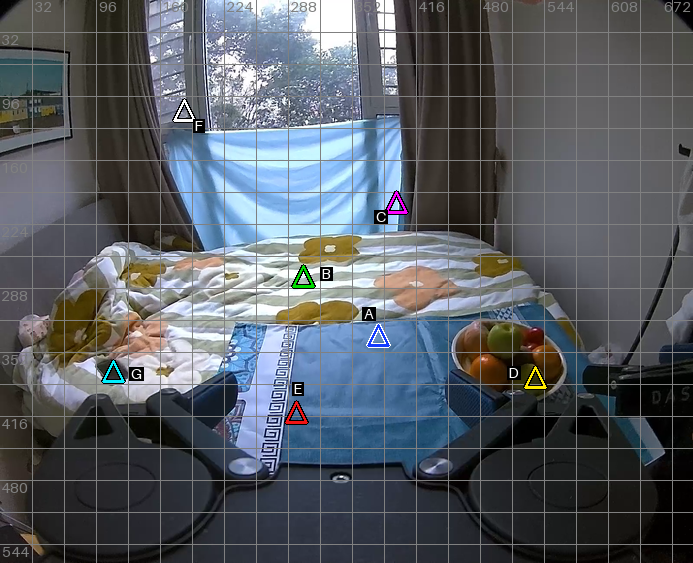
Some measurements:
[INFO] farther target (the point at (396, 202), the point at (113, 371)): point at (396, 202)
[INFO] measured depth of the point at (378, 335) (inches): 23.6
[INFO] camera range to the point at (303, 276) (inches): 49.8
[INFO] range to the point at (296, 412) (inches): 17.6
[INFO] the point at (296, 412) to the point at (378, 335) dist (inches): 8.9
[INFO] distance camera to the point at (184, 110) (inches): 57.3
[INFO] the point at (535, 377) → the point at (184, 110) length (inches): 78.1
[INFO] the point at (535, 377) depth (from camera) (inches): 15.5
